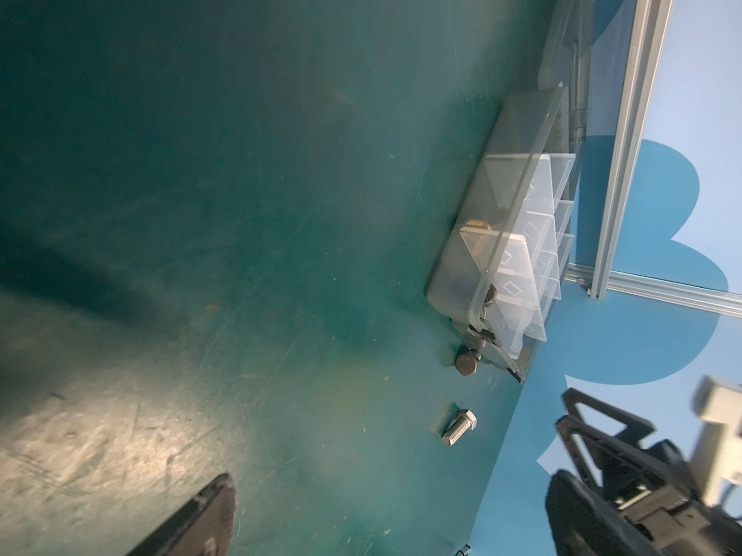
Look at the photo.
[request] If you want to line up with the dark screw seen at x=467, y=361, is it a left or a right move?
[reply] right
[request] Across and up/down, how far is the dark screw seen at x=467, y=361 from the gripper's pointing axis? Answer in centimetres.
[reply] 7.9 right, 13.2 down
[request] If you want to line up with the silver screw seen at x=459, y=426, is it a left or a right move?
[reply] right
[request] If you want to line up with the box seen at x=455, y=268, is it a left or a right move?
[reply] right
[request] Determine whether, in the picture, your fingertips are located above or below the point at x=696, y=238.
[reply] below
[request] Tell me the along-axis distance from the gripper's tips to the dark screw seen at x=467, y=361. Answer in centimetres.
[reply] 20.7
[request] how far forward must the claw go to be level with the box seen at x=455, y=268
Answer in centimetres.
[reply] 16.1
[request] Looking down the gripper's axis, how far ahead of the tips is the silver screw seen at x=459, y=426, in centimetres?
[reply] 20.5
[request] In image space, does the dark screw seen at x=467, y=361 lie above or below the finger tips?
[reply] above
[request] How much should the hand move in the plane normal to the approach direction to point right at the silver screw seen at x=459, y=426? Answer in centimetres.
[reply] 7.9 right, 22.4 down
